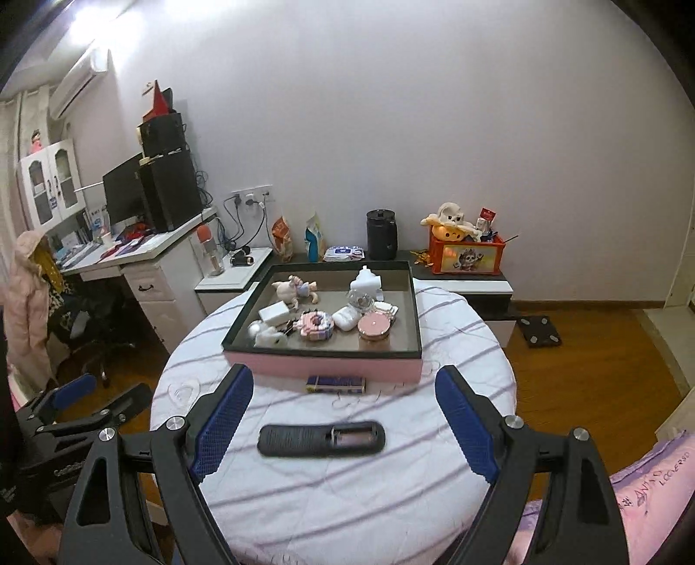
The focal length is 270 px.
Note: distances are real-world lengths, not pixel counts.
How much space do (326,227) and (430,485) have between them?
124.9 centimetres

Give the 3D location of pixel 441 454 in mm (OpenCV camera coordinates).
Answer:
(111, 175, 248)

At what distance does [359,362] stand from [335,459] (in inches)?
4.88

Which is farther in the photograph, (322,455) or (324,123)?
(324,123)

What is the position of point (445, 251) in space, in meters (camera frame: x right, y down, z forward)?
(0.434, -0.196, 1.058)

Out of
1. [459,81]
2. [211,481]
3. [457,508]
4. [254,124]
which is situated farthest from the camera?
[254,124]

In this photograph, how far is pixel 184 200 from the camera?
1.106m

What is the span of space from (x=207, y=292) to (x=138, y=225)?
68.9 cm

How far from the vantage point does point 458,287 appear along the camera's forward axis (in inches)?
40.53

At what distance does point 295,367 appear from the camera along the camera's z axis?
351 millimetres

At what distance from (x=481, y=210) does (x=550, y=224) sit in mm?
451

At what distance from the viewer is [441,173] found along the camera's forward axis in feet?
3.554

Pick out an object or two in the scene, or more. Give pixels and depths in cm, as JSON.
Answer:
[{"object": "ribbed black remote", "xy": [322, 439], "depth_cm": 27.4}, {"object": "round quilted counter", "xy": [348, 491], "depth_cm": 22.7}]

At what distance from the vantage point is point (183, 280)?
110.0 centimetres

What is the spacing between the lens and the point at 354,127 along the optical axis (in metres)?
1.025

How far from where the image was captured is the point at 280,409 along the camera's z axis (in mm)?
326

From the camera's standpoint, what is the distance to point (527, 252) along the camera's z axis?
1.219 metres

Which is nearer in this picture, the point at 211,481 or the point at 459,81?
the point at 211,481
